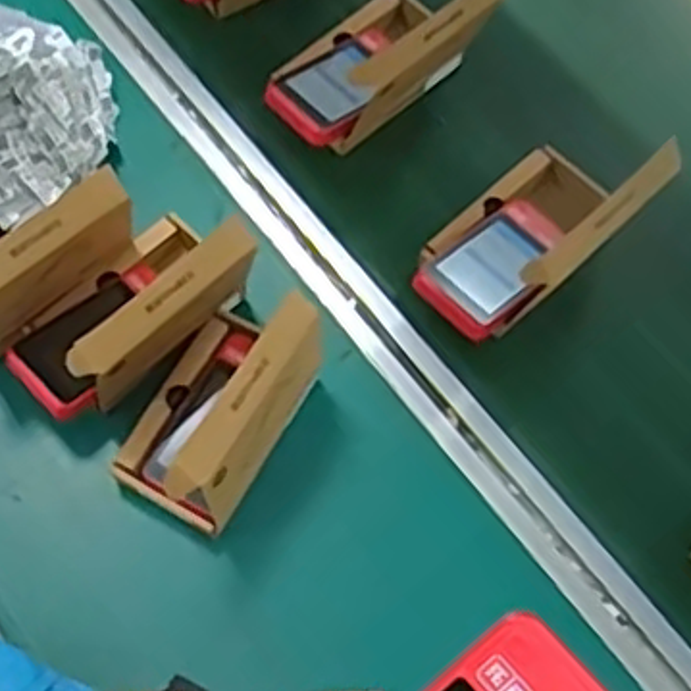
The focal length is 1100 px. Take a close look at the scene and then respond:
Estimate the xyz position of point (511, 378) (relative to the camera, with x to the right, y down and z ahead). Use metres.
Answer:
(0.121, 0.024, 0.816)

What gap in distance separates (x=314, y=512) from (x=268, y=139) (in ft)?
1.035

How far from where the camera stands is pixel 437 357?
793 mm

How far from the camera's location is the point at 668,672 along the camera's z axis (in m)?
0.706

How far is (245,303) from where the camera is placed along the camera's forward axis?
0.777m

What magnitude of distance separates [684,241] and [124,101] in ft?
2.480

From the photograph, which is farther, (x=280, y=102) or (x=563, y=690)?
(x=280, y=102)

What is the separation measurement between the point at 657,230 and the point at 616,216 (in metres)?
0.666

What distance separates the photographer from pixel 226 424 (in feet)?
2.056

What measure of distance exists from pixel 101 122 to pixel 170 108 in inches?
3.41

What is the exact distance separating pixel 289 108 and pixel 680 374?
2.532 feet

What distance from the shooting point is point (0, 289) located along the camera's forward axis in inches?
26.40

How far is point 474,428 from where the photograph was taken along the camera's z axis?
76.2 centimetres

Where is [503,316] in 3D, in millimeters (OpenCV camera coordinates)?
(107, -19, 757)

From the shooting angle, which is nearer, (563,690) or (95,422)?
(563,690)

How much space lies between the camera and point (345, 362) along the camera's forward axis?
2.528 ft

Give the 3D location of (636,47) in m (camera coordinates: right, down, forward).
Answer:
(0.324, -0.333, 1.259)

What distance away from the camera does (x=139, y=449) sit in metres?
0.705

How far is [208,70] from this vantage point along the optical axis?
0.887 metres

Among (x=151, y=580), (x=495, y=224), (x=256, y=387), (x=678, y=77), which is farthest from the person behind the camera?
(x=678, y=77)

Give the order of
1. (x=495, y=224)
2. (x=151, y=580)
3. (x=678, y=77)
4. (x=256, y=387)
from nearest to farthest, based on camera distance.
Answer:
(x=256, y=387)
(x=151, y=580)
(x=495, y=224)
(x=678, y=77)

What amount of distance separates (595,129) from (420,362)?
11.94 inches

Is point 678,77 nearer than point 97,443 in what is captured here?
No
